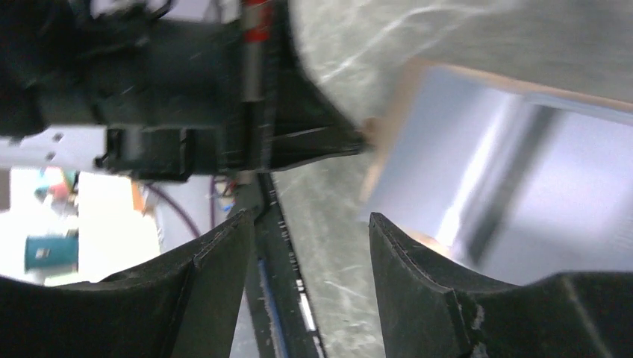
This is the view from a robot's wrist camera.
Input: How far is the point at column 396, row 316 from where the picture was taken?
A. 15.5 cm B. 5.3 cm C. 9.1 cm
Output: C
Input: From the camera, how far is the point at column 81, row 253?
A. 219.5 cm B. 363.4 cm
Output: A
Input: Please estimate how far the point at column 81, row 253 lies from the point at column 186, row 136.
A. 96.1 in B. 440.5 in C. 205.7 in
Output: A
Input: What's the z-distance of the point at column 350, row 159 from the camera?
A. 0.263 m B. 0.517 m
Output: A
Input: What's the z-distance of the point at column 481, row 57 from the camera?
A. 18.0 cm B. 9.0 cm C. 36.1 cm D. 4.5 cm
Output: A
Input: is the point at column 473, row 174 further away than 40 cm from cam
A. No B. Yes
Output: A
